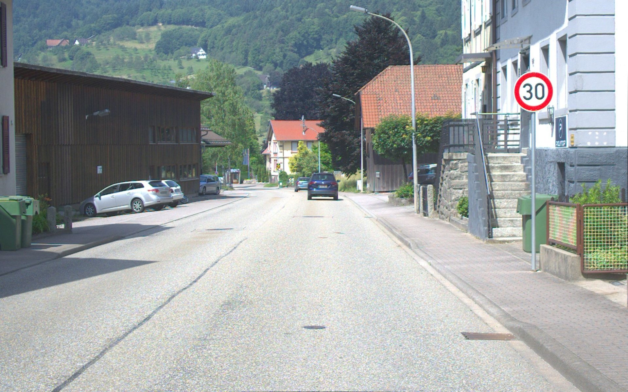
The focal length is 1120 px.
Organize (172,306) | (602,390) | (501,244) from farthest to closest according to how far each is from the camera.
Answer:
(501,244) → (172,306) → (602,390)

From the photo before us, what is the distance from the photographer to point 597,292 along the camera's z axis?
44.5 feet

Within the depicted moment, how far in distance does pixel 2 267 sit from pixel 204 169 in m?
57.3

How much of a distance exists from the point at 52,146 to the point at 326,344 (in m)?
44.6

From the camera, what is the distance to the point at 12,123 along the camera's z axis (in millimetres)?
29036

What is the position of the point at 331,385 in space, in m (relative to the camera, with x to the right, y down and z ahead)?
(0.15, 1.41, 8.18)

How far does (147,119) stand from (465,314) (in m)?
54.1

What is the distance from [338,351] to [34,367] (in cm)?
259

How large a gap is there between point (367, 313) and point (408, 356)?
9.51ft

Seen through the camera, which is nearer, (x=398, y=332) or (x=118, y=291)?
(x=398, y=332)

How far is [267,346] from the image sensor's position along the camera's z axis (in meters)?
9.93

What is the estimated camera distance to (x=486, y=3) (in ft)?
113

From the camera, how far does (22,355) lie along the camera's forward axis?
948 centimetres

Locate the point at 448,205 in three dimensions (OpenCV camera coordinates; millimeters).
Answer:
(4247, 413, 34809)

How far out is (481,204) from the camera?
2572cm

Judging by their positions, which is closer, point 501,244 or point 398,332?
point 398,332

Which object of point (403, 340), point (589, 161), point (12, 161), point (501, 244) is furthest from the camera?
point (12, 161)

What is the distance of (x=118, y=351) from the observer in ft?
30.9

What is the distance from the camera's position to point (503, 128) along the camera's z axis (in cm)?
3113

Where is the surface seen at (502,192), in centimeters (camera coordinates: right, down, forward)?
(412, 2, 2427)

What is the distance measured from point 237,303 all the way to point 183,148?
5886 cm

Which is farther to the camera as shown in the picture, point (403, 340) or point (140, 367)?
point (403, 340)

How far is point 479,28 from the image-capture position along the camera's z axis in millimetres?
36091
